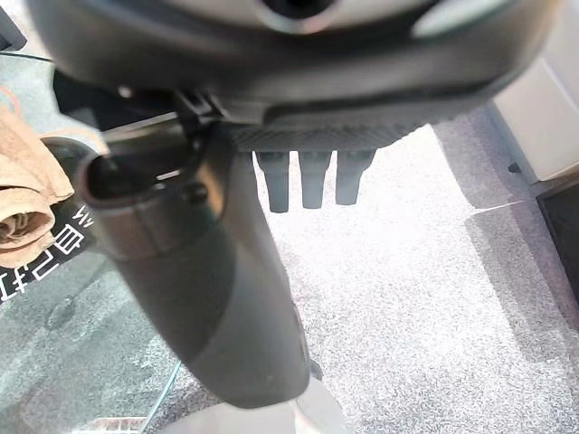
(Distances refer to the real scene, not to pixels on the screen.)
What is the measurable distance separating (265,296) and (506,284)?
68.6cm

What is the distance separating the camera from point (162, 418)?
0.502 metres

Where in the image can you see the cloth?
[24,185]

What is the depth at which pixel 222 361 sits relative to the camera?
0.066m

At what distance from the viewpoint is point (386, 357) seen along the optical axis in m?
0.522

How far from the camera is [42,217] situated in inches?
10.25

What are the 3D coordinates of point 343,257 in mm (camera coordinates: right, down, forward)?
(118, 68, 581)

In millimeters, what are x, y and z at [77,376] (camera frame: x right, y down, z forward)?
(-406, 292, 522)

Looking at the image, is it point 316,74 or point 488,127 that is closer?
point 316,74

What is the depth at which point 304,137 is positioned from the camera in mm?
70

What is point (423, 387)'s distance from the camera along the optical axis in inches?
19.94

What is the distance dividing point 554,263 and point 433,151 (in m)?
0.352

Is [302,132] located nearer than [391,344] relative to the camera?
Yes

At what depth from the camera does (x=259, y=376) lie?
0.071 metres

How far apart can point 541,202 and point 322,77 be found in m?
0.763

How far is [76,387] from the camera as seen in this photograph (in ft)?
1.691

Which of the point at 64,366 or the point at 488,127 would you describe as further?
the point at 488,127

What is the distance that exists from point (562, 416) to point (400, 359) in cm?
31.5
